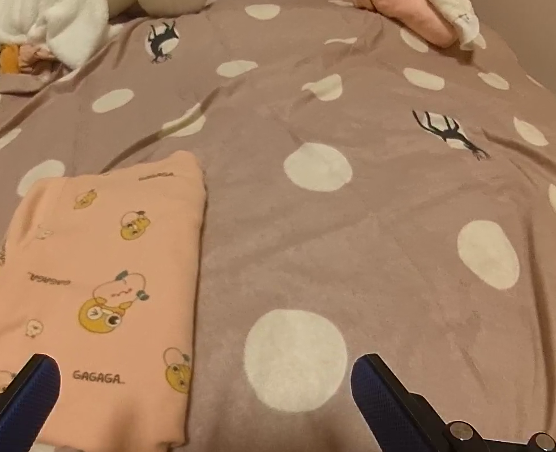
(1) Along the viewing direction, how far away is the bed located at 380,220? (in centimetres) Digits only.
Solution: 28.8
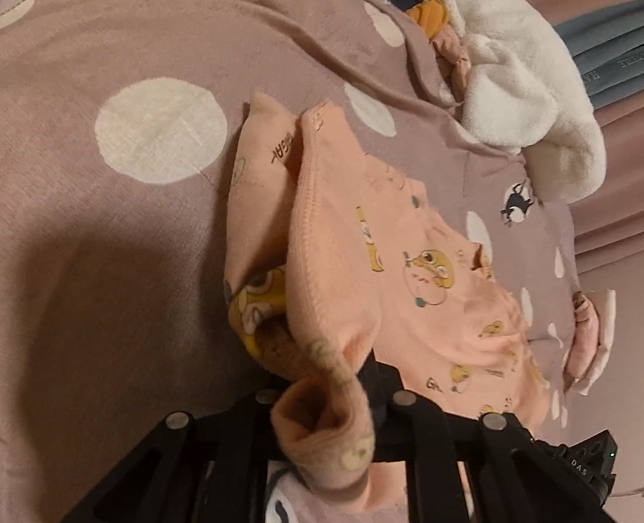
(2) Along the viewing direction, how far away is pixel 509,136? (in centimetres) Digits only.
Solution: 35.0
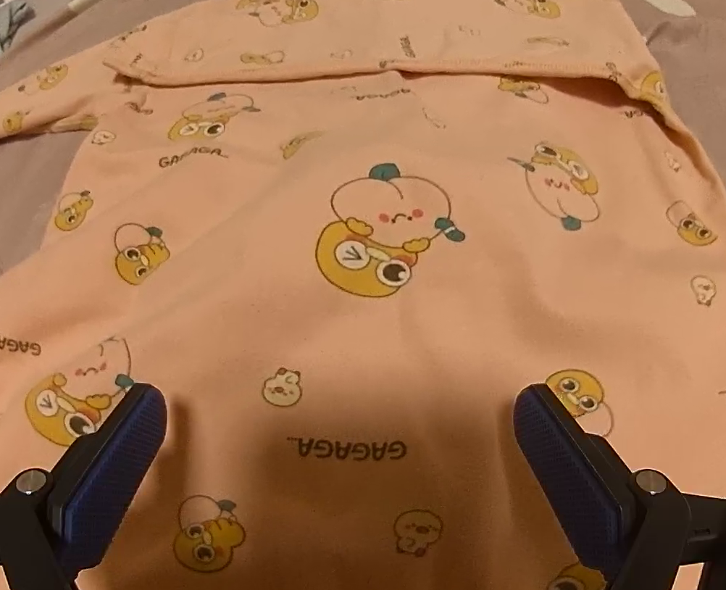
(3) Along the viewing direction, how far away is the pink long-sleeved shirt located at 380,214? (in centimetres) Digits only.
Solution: 14.2
